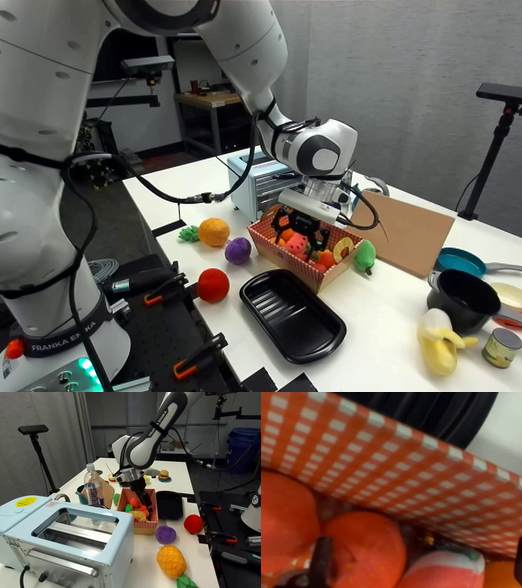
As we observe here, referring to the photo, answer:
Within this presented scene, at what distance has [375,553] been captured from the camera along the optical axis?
0.572ft

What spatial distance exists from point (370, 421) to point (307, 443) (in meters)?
0.040

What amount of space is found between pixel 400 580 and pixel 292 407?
11.1cm

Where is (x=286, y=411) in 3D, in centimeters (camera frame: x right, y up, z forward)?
(-3.9, 2.9, 12.5)

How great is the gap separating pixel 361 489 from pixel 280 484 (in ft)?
0.138

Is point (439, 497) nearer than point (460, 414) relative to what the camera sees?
Yes

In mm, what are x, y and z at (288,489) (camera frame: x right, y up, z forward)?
(-53, 1, 170)

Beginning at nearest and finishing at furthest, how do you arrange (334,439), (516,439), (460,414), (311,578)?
(311,578) < (334,439) < (460,414) < (516,439)

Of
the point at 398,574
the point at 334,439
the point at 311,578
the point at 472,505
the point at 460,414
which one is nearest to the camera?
the point at 311,578

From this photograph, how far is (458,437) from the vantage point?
20.5 centimetres

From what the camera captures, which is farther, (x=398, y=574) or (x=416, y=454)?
(x=398, y=574)

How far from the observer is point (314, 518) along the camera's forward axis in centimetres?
17.6

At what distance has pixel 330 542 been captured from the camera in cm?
14.4

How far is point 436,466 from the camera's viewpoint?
134 mm

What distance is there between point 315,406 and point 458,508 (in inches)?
3.37

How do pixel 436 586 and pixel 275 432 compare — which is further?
pixel 436 586

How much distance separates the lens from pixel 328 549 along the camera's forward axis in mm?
138

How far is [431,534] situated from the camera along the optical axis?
0.217 m

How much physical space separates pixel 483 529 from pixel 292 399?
0.120 meters

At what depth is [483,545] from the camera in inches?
8.32

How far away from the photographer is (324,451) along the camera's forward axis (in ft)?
0.487

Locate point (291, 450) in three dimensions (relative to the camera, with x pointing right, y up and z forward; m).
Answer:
(-0.047, 0.019, 0.157)

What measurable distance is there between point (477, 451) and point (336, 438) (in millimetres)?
136
